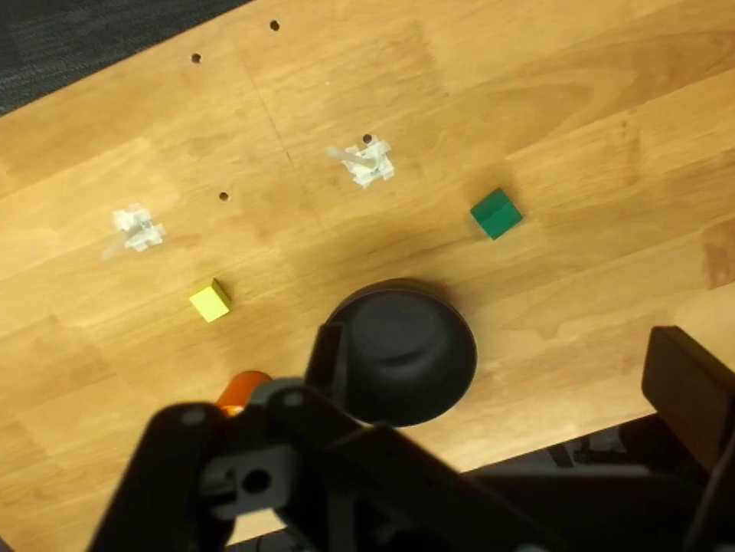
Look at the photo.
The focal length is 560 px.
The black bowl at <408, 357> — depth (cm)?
65.2 cm
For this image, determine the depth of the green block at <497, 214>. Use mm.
549 mm
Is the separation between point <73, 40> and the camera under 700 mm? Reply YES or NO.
NO
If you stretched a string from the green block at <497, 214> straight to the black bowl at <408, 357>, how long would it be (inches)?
8.0 in
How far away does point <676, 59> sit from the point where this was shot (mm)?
515 mm
